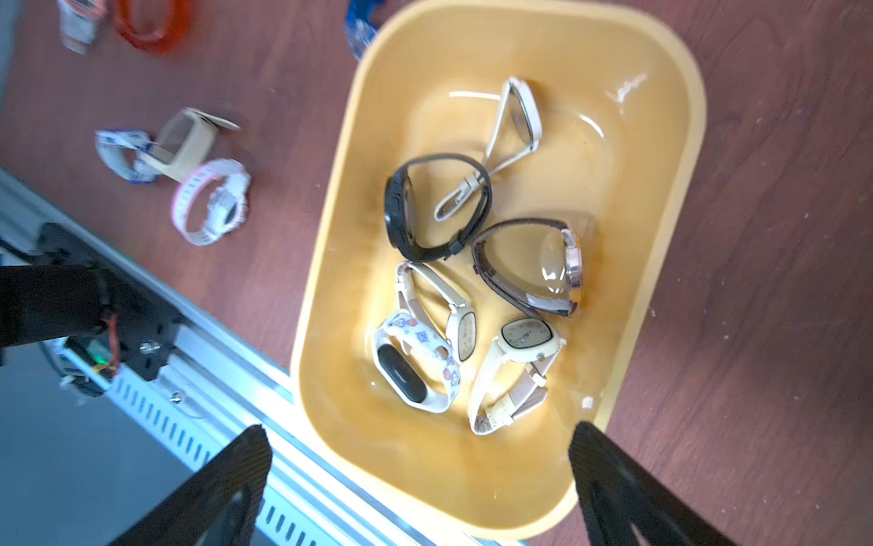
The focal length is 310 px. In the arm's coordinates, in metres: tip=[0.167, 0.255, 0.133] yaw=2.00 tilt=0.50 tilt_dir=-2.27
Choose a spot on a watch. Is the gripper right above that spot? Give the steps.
Watch: pixel (529, 342)
Where the gripper would land: (459, 354)
Error right in the picture ~ 0.041 m
Error up in the picture ~ 0.009 m
Picture right, in the arm's axes = (cos(yaw), sin(yaw)) = (cos(2.00), sin(2.00)) = (-0.416, 0.909)
Picture up, in the arm's axes = (-sin(yaw), cos(yaw)) = (-0.909, -0.416)
Move = error right * picture right + error up * picture up = 0.041 * (-0.416, 0.909) + 0.009 * (-0.909, -0.416) = (-0.025, 0.034) m
Goal = tip + move = (0.167, 0.255) + (-0.025, 0.034) = (0.142, 0.289) m
Length of the move = sqrt((-0.025)**2 + 0.034**2) = 0.042 m
Lined up (within 0.02 m)? 0.042 >= 0.02, so no
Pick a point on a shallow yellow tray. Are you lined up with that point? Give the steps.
Shallow yellow tray: pixel (607, 69)
Where the gripper would land: (459, 354)
Error right in the picture ~ 0.077 m
Error up in the picture ~ 0.145 m
Picture right, in the arm's axes = (cos(yaw), sin(yaw)) = (cos(2.00), sin(2.00)) = (-0.416, 0.909)
Picture up, in the arm's axes = (-sin(yaw), cos(yaw)) = (-0.909, -0.416)
Move = error right * picture right + error up * picture up = 0.077 * (-0.416, 0.909) + 0.145 * (-0.909, -0.416) = (-0.164, 0.010) m
Goal = tip + move = (0.167, 0.255) + (-0.164, 0.010) = (0.003, 0.265) m
Length of the move = sqrt((-0.164)**2 + 0.010**2) = 0.164 m
Lined up (within 0.02 m)? 0.164 >= 0.02, so no
